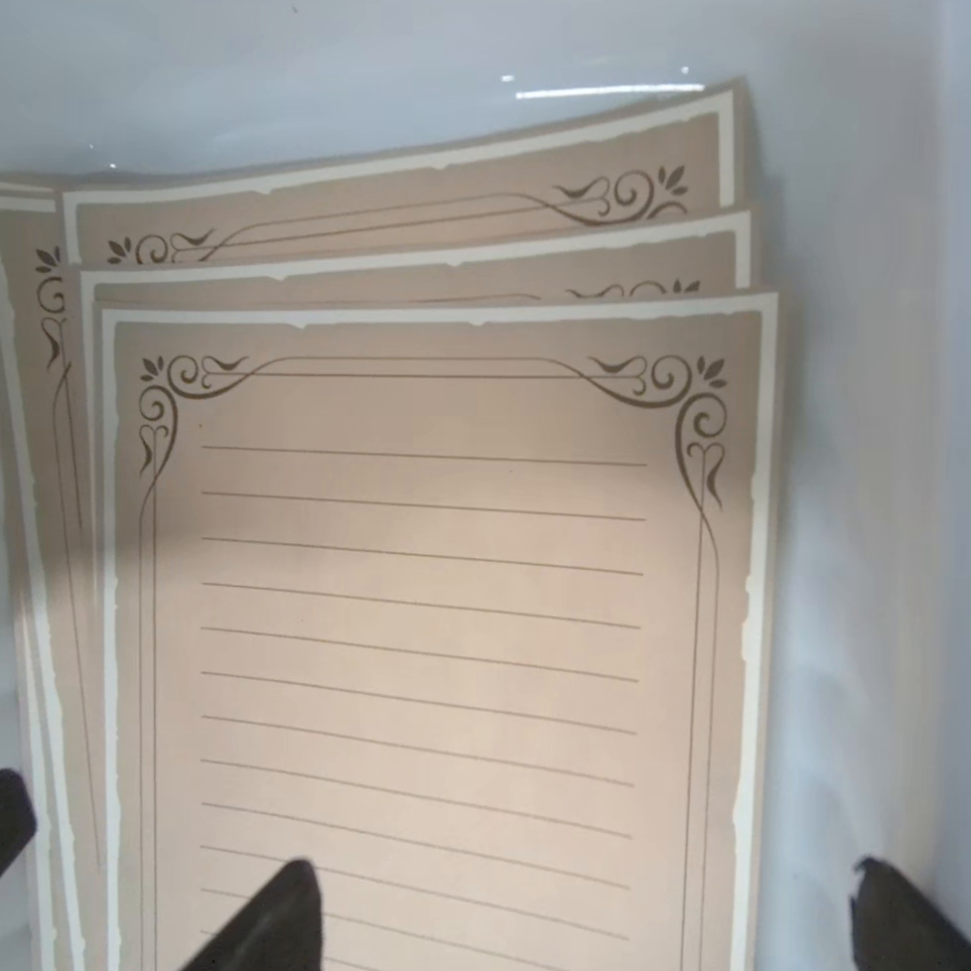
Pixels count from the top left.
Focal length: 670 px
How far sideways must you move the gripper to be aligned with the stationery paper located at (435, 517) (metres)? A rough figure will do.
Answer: Left by 0.04 metres.
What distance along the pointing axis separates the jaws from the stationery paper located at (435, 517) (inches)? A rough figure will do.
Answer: Approx. 4 inches.
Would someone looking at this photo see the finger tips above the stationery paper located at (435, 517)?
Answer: No.
